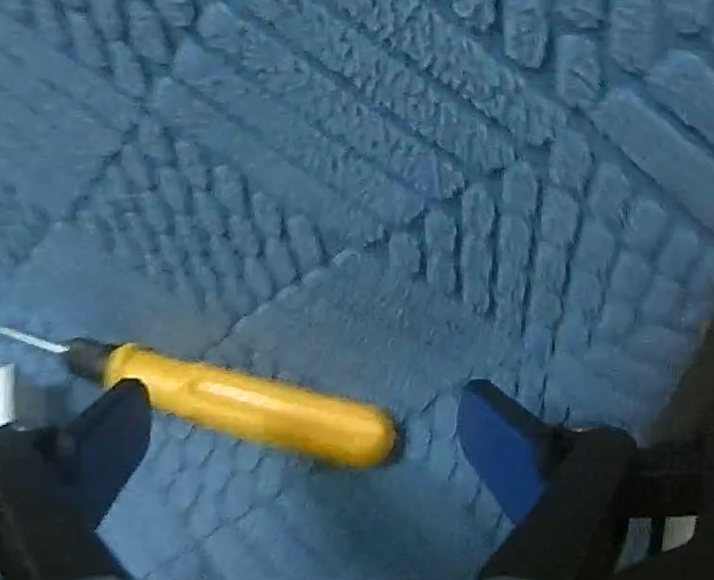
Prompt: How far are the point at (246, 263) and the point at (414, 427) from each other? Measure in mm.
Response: 65 millimetres

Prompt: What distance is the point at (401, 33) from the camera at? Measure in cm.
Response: 10.6 centimetres

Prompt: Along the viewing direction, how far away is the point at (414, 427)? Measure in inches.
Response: 7.3 inches

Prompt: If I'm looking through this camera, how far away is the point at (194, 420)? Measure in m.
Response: 0.187 metres

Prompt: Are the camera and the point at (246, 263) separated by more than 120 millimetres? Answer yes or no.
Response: yes

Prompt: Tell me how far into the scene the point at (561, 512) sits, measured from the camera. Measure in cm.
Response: 7.4 centimetres

